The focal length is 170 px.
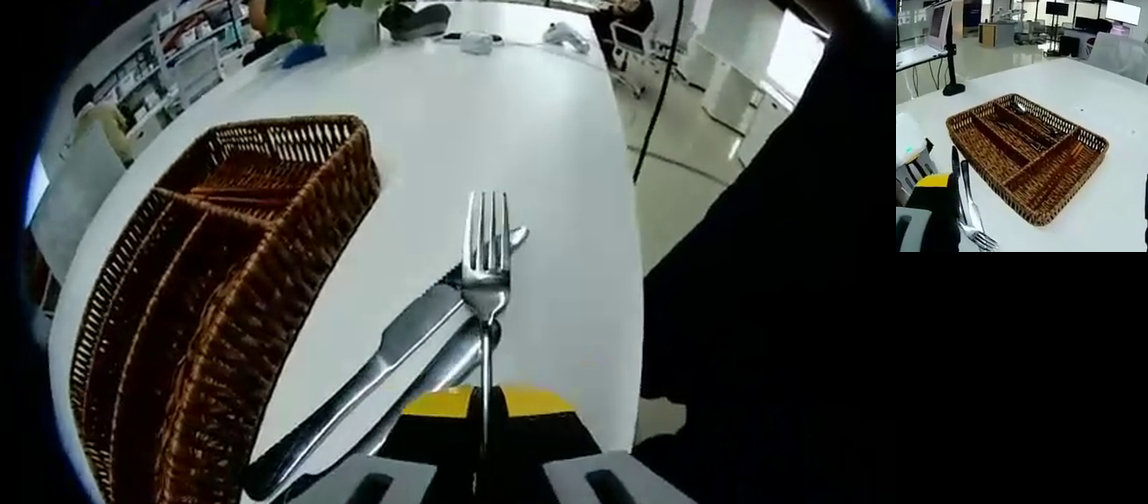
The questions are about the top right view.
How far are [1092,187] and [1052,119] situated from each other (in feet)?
0.733

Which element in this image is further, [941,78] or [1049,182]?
[941,78]

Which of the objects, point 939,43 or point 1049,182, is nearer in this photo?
point 1049,182

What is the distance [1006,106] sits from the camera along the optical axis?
21.88 inches

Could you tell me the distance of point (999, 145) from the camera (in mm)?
411

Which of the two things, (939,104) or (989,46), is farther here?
(989,46)

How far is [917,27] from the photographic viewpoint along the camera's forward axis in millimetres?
4418

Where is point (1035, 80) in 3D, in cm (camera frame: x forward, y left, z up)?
(81.8, -6.6, 22.6)

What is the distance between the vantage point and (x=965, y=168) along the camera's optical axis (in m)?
0.372

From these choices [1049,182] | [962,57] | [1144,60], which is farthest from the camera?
[962,57]

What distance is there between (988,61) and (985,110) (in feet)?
11.729

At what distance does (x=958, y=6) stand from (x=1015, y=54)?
329.5cm

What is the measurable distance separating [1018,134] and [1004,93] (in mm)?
277

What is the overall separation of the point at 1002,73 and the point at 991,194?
0.684 m

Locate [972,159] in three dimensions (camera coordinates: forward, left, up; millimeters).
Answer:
(355, 109, -75)

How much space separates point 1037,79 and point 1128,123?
0.487 metres

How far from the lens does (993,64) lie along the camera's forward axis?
11.598 ft

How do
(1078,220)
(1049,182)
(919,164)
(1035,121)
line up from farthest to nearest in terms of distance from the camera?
(1035,121) > (1049,182) > (1078,220) > (919,164)

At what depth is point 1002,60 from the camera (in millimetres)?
3764

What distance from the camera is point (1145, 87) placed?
0.813m

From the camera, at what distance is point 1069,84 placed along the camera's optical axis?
783 mm

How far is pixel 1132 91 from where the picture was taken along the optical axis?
29.91 inches

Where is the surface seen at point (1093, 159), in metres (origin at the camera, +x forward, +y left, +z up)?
(0.384, -0.168, -0.086)
